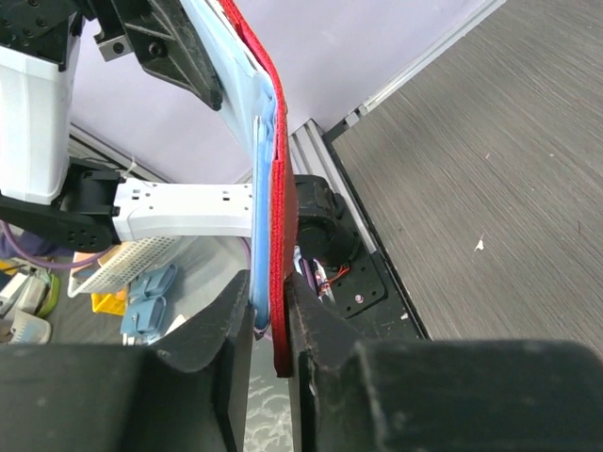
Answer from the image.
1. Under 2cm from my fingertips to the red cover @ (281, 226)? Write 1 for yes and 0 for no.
0
